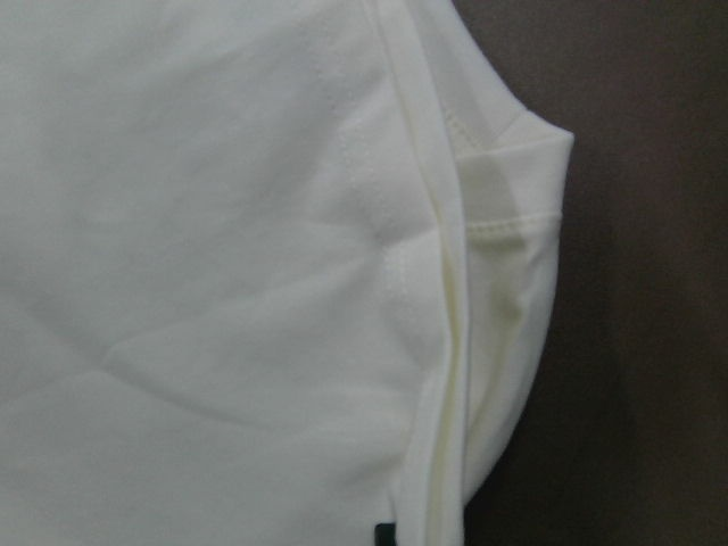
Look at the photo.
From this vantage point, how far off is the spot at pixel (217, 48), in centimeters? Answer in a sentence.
From the viewpoint of this photo, the spot at pixel (217, 48) is 17.2 centimeters away.
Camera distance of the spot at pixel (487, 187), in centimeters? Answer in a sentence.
The estimated depth of the spot at pixel (487, 187) from the camera is 16.2 centimeters.
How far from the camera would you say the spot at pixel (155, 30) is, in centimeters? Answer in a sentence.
Relative to the camera, the spot at pixel (155, 30) sits at a depth of 17.6 centimeters.
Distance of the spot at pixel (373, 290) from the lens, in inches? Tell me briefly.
The spot at pixel (373, 290) sits 6.6 inches from the camera.
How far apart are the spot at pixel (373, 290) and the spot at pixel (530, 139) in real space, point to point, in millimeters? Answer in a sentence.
The vector from the spot at pixel (373, 290) to the spot at pixel (530, 139) has a length of 67 millimeters.
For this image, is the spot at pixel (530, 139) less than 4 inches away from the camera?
no
